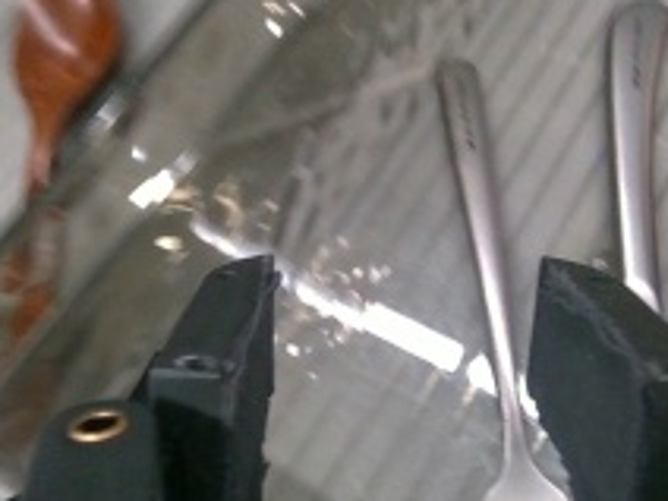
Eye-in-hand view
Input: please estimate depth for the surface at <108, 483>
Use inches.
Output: Somewhere near 2.4 inches.
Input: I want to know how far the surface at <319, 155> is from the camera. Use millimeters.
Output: Looks like 223 millimeters.
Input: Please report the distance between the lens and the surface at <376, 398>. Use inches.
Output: 7.2 inches.
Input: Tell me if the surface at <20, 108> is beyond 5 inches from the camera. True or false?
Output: True.
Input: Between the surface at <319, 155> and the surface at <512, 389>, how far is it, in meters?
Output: I get 0.095 meters.
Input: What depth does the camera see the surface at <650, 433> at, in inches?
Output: I'd estimate 2.7 inches.
